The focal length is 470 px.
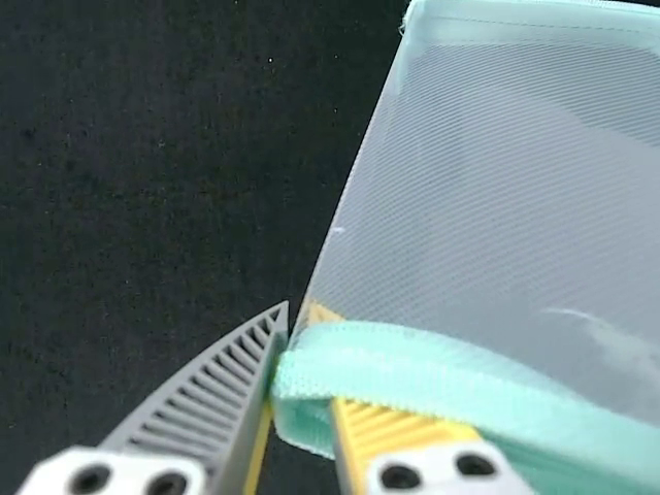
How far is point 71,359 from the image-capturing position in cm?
24.8

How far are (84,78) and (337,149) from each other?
0.455 ft

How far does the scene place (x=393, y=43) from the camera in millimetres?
238

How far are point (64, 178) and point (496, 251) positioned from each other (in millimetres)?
216

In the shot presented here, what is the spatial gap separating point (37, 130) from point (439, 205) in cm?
21.2

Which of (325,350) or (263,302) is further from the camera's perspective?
(263,302)

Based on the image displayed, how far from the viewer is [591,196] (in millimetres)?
171

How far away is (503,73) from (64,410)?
27.1 cm

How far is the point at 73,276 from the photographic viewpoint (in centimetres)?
24.8

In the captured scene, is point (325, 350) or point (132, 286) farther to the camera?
point (132, 286)

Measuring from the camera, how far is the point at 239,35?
0.243m

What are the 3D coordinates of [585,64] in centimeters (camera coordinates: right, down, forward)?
(11.2, -7.4, 19.7)

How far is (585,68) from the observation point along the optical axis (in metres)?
0.197

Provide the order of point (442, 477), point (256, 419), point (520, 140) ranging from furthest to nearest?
point (520, 140), point (256, 419), point (442, 477)

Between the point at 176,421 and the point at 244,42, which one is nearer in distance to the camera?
the point at 176,421

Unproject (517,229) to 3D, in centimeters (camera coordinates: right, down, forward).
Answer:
(7.2, -0.4, 17.1)

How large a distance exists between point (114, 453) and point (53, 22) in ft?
0.846

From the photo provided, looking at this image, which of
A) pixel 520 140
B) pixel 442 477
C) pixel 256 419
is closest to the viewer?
pixel 442 477

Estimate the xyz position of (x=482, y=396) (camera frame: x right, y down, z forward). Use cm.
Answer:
(2.9, 2.7, 8.3)

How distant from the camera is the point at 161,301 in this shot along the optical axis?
245mm

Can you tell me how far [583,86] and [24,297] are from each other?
287 mm

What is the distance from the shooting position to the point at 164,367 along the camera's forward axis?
0.803ft

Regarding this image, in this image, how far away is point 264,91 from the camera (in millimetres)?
241
